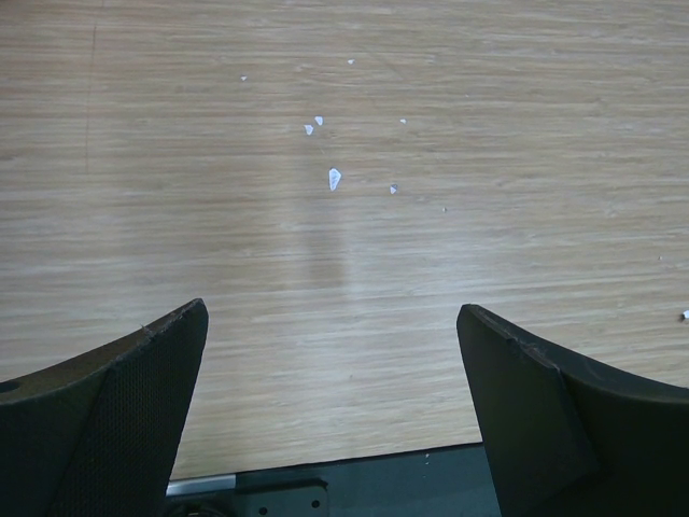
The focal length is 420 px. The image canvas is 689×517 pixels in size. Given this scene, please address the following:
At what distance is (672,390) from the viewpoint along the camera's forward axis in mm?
73

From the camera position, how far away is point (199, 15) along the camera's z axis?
11.84 inches

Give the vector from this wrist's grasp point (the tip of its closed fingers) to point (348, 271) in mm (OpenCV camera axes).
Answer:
(6, -10, 179)

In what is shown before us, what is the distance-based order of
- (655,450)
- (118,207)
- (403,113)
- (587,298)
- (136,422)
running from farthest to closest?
1. (587,298)
2. (403,113)
3. (118,207)
4. (136,422)
5. (655,450)

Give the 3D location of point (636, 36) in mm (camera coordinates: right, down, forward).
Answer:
(247, -191, 355)

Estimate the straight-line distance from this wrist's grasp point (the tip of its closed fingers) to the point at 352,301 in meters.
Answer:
0.182

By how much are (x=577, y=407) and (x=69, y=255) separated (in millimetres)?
325

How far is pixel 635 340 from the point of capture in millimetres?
372

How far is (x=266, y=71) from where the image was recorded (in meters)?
0.310

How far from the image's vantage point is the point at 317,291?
1.068 ft

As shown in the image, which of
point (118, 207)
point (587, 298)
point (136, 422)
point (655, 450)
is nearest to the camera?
point (655, 450)

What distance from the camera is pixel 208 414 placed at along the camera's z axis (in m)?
0.318

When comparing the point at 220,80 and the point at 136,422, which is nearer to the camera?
the point at 136,422

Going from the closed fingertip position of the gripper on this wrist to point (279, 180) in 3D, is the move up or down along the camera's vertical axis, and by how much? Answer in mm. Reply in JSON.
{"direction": "up", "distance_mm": 78}

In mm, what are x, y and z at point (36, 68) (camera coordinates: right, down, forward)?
(-212, -132, 286)

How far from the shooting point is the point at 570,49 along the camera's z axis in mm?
346

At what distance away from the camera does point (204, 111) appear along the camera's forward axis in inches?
12.00

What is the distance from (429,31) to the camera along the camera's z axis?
0.327 meters

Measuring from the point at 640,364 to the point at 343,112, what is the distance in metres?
0.339

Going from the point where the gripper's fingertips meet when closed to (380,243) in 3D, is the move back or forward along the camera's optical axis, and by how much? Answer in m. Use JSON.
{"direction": "forward", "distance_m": 0.182}

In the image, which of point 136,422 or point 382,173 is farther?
point 382,173

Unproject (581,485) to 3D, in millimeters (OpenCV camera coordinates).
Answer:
(43, 41, 76)

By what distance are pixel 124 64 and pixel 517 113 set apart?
0.300 m

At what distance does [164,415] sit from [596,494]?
100 millimetres

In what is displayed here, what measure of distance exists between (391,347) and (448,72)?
22.2cm

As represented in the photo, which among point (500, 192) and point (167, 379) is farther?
point (500, 192)

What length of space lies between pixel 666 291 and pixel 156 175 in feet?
1.438
